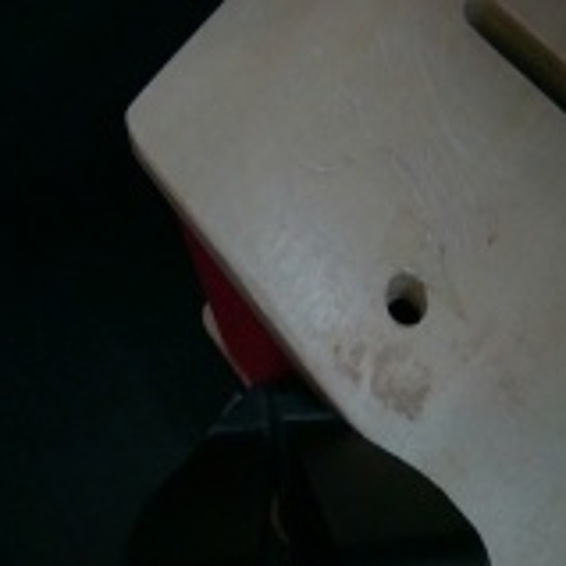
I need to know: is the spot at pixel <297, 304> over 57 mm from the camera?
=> yes
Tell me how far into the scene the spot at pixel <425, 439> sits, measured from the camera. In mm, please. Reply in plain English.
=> The camera depth at the spot at pixel <425, 439> is 107 mm.
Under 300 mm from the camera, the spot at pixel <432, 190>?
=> yes
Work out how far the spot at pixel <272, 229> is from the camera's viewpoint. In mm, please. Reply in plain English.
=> From the viewpoint of this photo, the spot at pixel <272, 229> is 119 mm away.
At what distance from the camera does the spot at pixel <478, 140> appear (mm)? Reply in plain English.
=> The spot at pixel <478, 140> appears at a camera distance of 122 mm.
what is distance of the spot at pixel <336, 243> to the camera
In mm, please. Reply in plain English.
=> The distance from the camera to the spot at pixel <336, 243> comes out to 118 mm.
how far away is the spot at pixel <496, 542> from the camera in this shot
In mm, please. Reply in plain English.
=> Seen from the camera, the spot at pixel <496, 542> lies at a depth of 102 mm.
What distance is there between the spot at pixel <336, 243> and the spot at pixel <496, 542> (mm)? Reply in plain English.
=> Going straight from the spot at pixel <336, 243> to the spot at pixel <496, 542> covers 52 mm.
